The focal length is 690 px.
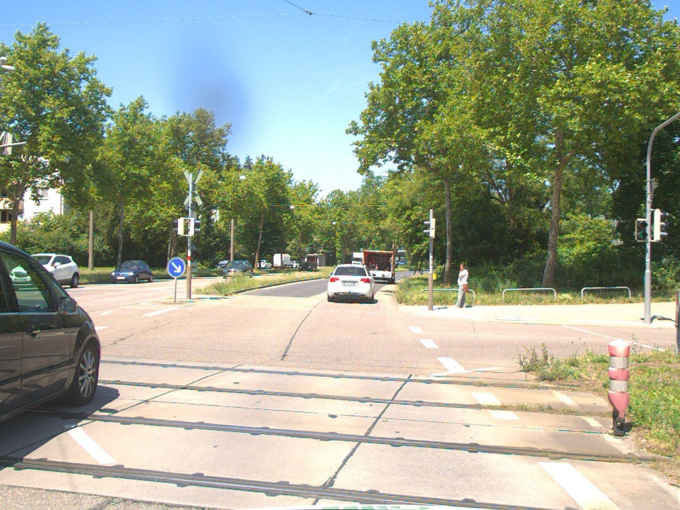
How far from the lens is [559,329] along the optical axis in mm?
17175

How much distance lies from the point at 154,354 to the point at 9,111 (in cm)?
3382

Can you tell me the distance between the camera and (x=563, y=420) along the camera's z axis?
6.84 metres

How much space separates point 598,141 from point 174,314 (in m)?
16.7

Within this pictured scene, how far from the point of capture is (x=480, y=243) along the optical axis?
40108 millimetres

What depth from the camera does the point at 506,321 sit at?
1950 centimetres

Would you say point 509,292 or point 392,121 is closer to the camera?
point 509,292

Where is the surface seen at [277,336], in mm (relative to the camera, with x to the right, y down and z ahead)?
(-1271, 1576, 13943)

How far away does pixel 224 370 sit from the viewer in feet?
31.5

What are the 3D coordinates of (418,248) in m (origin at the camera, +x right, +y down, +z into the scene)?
(6.01, -0.45, 52.66)

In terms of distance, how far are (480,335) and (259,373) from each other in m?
7.26

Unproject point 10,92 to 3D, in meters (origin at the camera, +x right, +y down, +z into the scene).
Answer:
(-18.36, -8.62, 38.18)

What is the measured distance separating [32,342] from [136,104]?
48.4 m

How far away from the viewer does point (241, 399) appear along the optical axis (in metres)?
7.63

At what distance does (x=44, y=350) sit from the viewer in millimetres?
6088

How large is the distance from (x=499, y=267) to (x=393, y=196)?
1434 cm

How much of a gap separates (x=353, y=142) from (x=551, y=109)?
1375 centimetres

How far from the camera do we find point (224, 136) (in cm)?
7109

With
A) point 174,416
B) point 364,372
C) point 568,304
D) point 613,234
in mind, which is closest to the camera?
point 174,416

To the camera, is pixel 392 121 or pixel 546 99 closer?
pixel 546 99

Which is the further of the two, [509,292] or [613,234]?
[613,234]

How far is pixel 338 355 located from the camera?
11238mm

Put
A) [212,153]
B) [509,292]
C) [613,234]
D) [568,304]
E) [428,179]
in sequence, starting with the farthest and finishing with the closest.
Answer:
1. [212,153]
2. [428,179]
3. [613,234]
4. [509,292]
5. [568,304]
